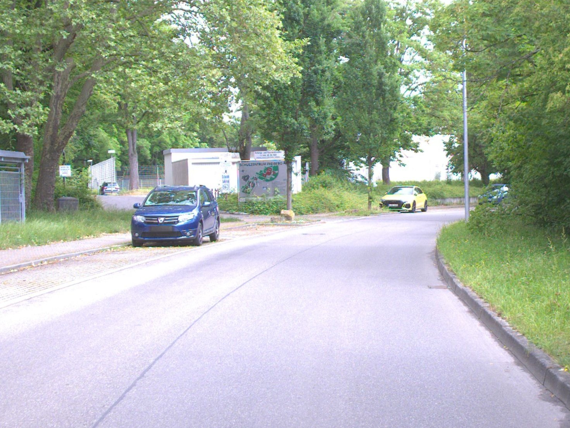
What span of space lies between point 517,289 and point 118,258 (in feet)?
46.7

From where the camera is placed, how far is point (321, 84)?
167 ft

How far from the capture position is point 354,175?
78702 millimetres

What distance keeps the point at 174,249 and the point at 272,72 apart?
15.0 metres

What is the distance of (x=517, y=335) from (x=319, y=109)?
38.3 meters

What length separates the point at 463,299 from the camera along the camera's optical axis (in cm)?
1854

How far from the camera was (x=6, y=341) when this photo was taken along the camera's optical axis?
1337 cm

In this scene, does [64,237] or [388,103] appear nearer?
[64,237]

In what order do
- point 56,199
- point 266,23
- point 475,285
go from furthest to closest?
point 56,199 → point 266,23 → point 475,285

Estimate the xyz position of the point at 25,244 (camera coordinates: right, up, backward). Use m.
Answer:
(-6.10, -0.72, -31.42)

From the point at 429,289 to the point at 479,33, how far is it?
6.56m

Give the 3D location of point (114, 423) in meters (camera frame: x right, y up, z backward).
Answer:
(-1.11, -1.36, -8.73)

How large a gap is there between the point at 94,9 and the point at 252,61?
889 centimetres

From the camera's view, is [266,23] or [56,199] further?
[56,199]

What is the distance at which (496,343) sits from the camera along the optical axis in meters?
13.3

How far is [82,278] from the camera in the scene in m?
22.1

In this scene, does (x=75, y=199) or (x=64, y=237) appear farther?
(x=75, y=199)

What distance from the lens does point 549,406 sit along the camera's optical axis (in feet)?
31.6

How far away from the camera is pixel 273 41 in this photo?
42951mm

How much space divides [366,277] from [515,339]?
9656 mm

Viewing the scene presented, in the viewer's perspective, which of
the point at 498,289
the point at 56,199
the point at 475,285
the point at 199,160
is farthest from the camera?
the point at 199,160

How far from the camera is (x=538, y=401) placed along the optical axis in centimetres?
988

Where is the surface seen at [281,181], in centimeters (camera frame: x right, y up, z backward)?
(-17, 159, -6532)
